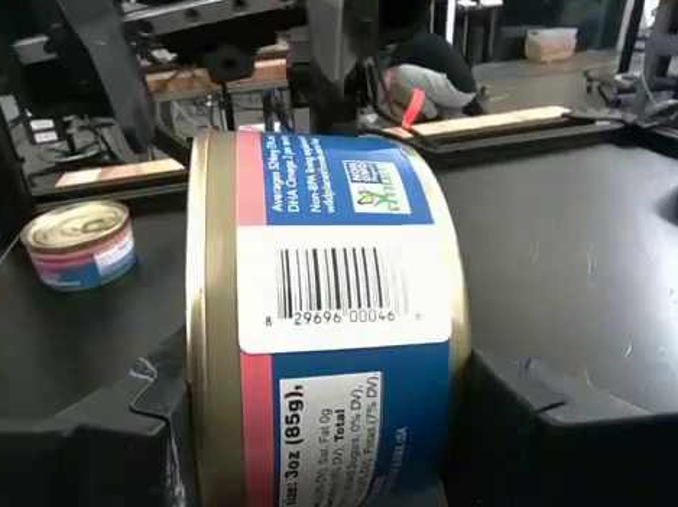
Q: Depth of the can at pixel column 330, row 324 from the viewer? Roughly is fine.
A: 7 cm
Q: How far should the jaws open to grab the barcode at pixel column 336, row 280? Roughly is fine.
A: 1 cm
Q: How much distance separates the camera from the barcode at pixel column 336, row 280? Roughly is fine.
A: 8 cm
